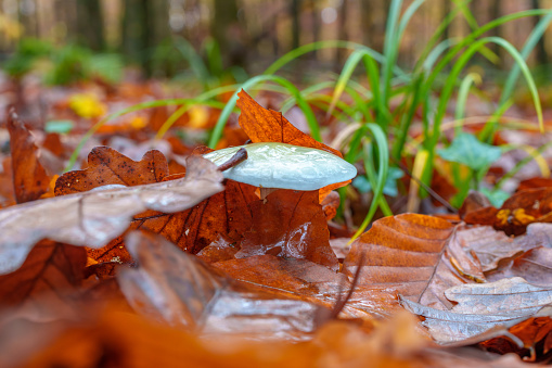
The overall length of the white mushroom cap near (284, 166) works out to 0.047 m.
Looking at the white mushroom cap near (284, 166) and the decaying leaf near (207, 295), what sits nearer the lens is the decaying leaf.
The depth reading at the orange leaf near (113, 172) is 0.221 m.
